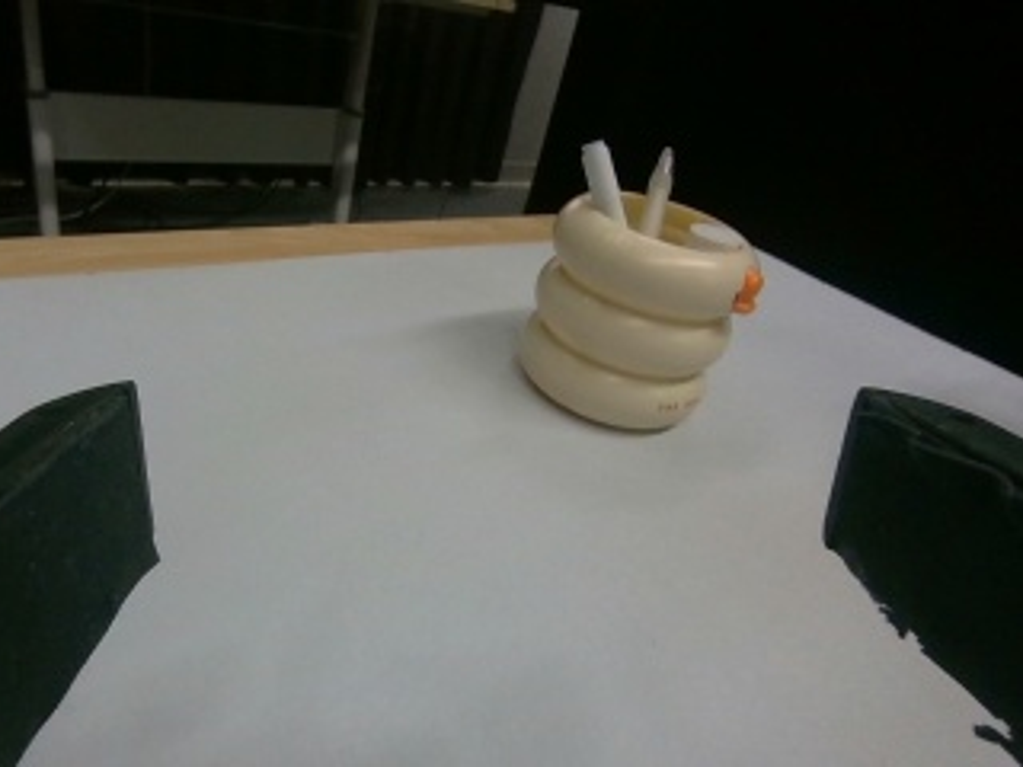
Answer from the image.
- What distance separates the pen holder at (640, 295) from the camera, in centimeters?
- 31.5 cm
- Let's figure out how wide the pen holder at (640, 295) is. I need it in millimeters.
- 98 mm
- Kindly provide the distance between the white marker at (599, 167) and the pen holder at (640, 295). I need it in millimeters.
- 64 mm
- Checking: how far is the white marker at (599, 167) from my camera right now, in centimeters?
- 32.4 cm
